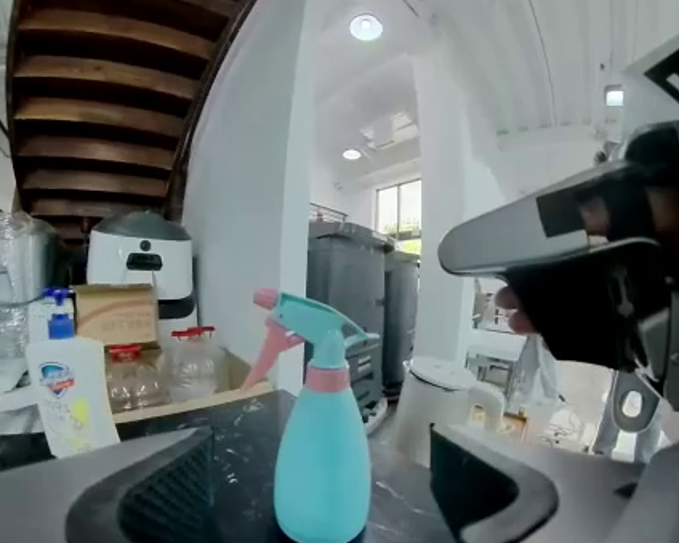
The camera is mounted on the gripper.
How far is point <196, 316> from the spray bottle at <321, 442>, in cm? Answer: About 127.6 cm.
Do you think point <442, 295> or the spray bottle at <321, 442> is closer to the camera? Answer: The spray bottle at <321, 442>.
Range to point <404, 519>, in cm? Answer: About 13.9 cm.
